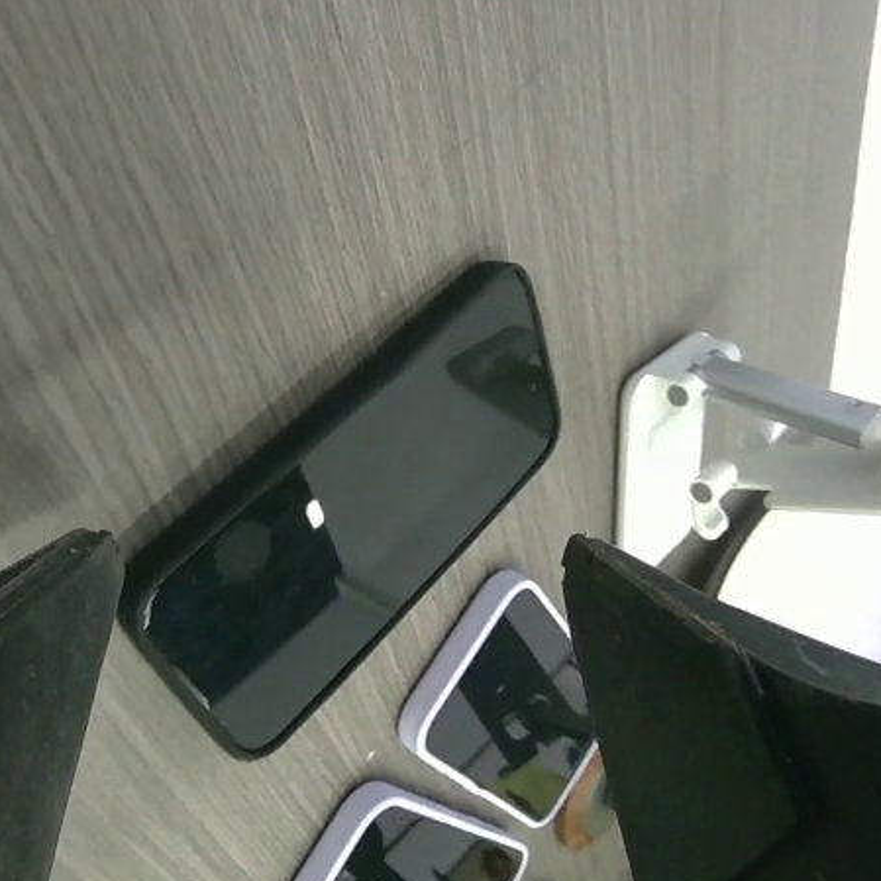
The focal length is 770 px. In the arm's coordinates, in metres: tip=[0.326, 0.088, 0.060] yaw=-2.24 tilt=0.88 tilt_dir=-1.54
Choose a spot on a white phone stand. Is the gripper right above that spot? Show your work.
White phone stand: pixel (850, 456)
Spot straight below the gripper: (215, 486)
Offset right in the picture ≈ 0.213 m
Offset up in the picture ≈ -0.026 m, after correcting for the viewing angle (in raw pixels, the point is above the landing spot)
Picture right, in the arm's axes = (cos(yaw), sin(yaw)) = (cos(-2.24), sin(-2.24)) = (-0.620, -0.784)
Picture up, in the arm's axes = (-sin(yaw), cos(yaw)) = (0.784, -0.620)
Move = offset right × picture right + offset up × picture up = 0.213 × (-0.620, -0.784) + (-0.026) × (0.784, -0.620) = (-0.152, -0.151) m
Target = tip + move = (0.326, 0.088) + (-0.152, -0.151) = (0.174, -0.063) m
Length of the move = √((-0.152)² + (-0.151)²) = 0.214 m
Lined up (within 0.02 m)? 0.214 ≥ 0.02, so no
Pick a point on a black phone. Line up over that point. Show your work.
Black phone: pixel (269, 589)
Spot straight below the gripper: (215, 486)
Offset right in the picture ≈ 0.012 m
Offset up in the picture ≈ -0.029 m
Picture right, in the arm's axes = (cos(yaw), sin(yaw)) = (cos(-2.24), sin(-2.24)) = (-0.620, -0.784)
Picture up, in the arm's axes = (-sin(yaw), cos(yaw)) = (0.784, -0.620)
Move = offset right × picture right + offset up × picture up = 0.012 × (-0.620, -0.784) + (-0.029) × (0.784, -0.620) = (-0.030, 0.009) m
Target = tip + move = (0.326, 0.088) + (-0.030, 0.009) = (0.296, 0.097) m
Length of the move = √((-0.030)² + 0.009²) = 0.031 m
Lined up before moving (within 0.02 m)? 0.031 ≥ 0.02, so no
